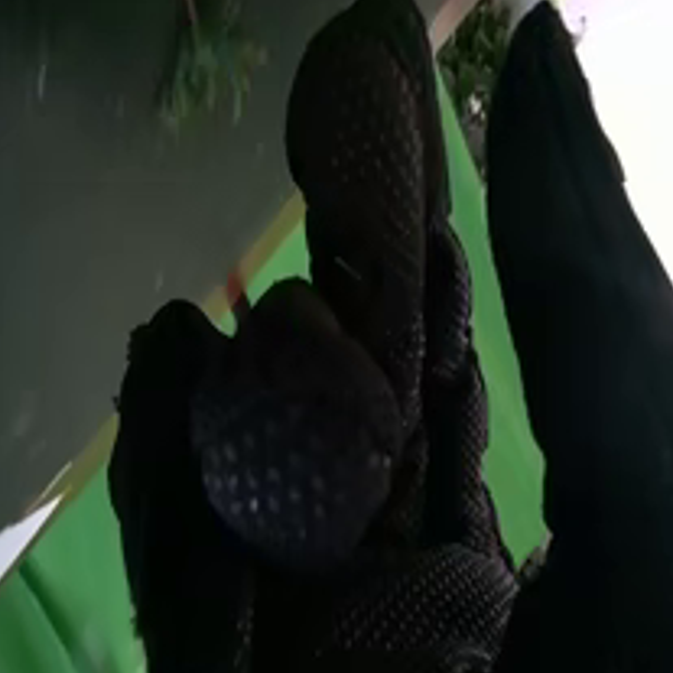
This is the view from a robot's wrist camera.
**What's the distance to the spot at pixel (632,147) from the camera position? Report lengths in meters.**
2.274 m

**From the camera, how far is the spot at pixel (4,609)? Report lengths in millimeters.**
1115 mm

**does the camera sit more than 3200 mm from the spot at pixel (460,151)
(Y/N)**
N

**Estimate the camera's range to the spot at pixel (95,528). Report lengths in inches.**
46.6 in

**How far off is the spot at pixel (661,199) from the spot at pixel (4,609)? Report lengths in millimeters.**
3425 mm

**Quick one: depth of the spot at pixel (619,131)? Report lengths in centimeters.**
226.1 cm

